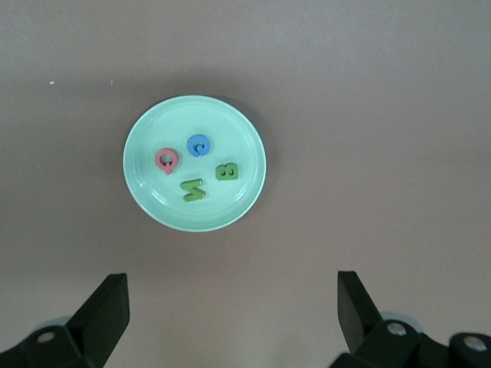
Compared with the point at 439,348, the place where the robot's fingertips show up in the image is higher.
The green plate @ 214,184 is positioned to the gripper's left.
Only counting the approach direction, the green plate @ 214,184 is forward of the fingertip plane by 36 cm.
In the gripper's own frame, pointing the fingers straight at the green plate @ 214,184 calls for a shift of 5 cm to the left and 3 cm down.
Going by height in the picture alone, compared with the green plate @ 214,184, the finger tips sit lower.
